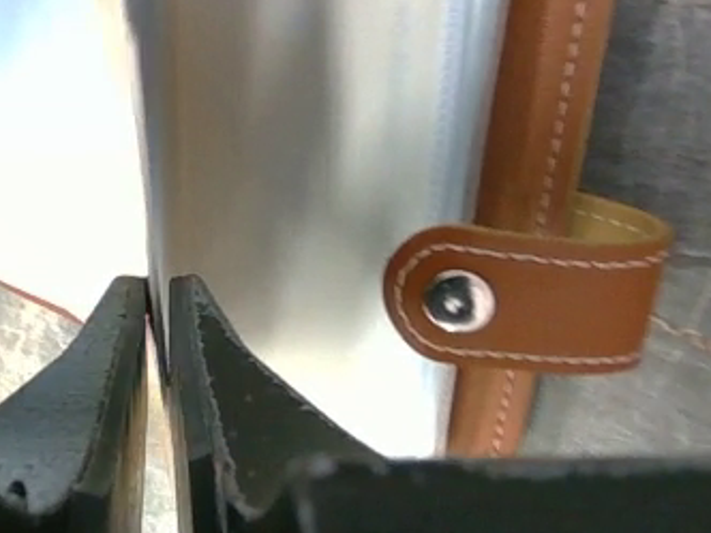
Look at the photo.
Work out how far the surface at (343, 322) is from the camera's viewpoint. Measure in inches. Reply in plain English. Answer: 6.8 inches from the camera.
Can you tell how much farther the camera is from the surface at (5, 150) than from the surface at (617, 339)? Measure in inches. Reply in plain English. Answer: Depth difference is 2.1 inches.
What's farther from the viewpoint: the surface at (467, 82) or the surface at (18, 249)? Reply in plain English. Answer: The surface at (18, 249).
Checking: how far is the surface at (339, 210) from my camera right now? Measure in inches. Reply in plain English. Answer: I'd say 6.4 inches.
Is the surface at (240, 307) out past 4 inches from the camera? (yes/no) Answer: yes
distance the surface at (617, 339) and the surface at (343, 322)
Measure in inches. Reply in plain English. Answer: Around 2.0 inches.
